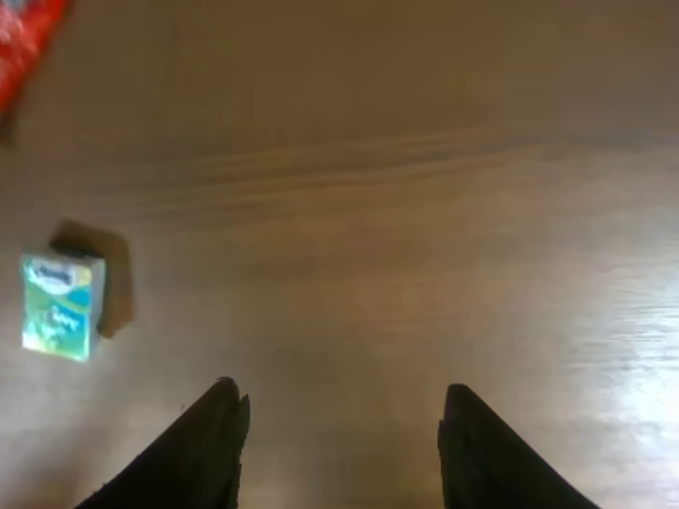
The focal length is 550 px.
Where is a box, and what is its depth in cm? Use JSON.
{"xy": [62, 278], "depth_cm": 38.3}
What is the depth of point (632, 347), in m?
0.350
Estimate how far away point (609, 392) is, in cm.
36.2
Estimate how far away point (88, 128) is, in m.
0.376
